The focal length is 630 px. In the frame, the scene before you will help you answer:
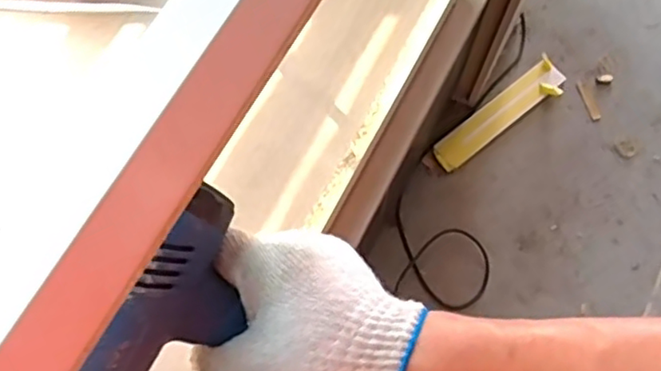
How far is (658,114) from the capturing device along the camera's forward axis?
1584 millimetres

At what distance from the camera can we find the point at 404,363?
326 mm

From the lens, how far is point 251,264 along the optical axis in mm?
337

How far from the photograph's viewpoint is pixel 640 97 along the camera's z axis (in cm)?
160.8

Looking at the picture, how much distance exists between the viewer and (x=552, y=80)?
1.60 m

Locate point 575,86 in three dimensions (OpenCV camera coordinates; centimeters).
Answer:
(61.2, -24.6, 159.8)

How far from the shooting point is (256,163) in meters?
0.67

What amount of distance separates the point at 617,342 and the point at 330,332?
15.6 centimetres

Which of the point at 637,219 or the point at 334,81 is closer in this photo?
the point at 334,81

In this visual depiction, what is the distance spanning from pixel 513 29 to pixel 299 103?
3.784 ft

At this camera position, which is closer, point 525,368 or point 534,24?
point 525,368

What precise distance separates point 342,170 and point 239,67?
383mm

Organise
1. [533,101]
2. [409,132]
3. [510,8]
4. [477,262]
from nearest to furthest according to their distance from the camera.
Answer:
1. [409,132]
2. [510,8]
3. [477,262]
4. [533,101]

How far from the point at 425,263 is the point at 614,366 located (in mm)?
1111

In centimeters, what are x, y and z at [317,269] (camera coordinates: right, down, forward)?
(-0.7, 4.5, 34.1)

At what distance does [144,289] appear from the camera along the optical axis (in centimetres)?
30.3

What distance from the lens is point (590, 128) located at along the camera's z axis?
1.58 metres

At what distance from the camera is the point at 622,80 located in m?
1.63

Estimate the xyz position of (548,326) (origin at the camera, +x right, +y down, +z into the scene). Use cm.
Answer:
(12.2, 7.9, 35.1)

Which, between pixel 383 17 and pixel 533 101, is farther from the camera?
pixel 533 101

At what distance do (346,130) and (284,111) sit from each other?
7.0cm

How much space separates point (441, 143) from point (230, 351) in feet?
4.15

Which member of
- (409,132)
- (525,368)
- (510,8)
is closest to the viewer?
(525,368)
